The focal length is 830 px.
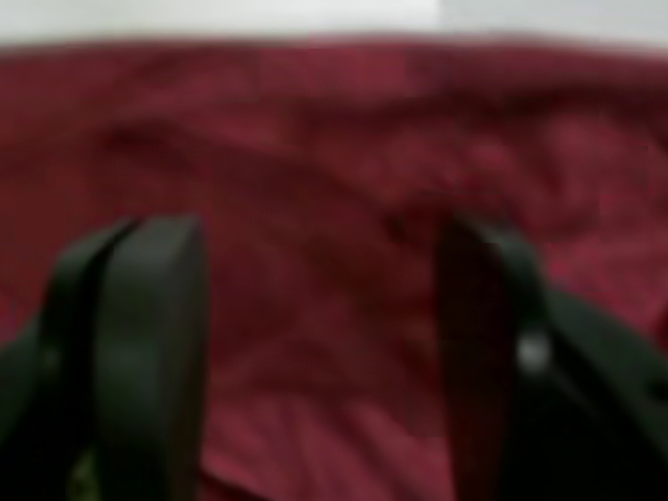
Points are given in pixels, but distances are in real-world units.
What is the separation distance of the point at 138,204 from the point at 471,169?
93 mm

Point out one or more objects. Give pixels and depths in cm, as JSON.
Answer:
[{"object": "shirt", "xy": [626, 214], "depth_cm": 18.3}]

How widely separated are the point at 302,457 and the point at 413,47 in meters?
0.123

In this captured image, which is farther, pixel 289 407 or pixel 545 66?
pixel 289 407

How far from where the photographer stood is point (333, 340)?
222 millimetres

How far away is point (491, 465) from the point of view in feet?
0.298

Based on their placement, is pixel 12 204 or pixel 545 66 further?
pixel 12 204

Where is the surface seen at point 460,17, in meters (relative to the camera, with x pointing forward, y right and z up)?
(0.175, 0.026, 0.047)

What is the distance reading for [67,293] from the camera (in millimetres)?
88

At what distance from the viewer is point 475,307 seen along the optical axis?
10.0 centimetres

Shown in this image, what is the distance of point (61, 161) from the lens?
0.232 meters

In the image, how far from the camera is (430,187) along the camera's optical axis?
0.197 m

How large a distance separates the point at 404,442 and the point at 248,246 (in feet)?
0.230

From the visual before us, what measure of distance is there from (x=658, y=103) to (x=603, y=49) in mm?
15

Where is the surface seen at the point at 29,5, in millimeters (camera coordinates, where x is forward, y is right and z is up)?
(214, -78, 62)

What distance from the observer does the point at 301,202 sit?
0.687 feet

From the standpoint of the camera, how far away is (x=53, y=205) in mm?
242
